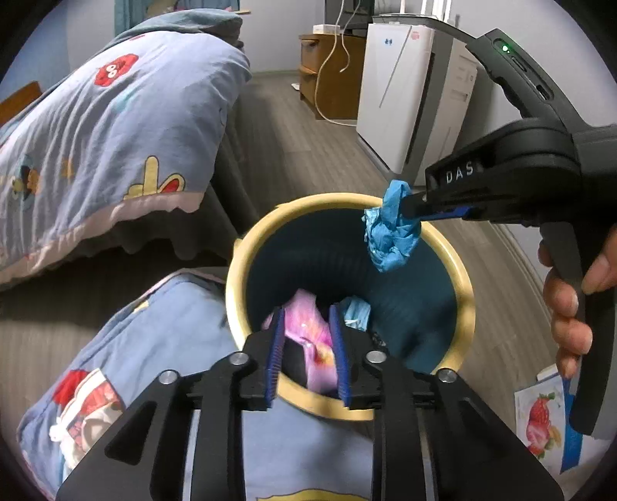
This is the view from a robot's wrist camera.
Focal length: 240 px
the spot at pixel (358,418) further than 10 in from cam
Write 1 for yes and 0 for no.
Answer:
0
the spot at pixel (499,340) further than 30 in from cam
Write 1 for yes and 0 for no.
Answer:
0
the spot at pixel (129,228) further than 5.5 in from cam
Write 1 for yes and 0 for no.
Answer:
1
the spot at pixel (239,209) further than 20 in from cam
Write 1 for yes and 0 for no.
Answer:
0
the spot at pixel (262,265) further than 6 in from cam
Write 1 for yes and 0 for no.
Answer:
1
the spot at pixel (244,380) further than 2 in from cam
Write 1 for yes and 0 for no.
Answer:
1
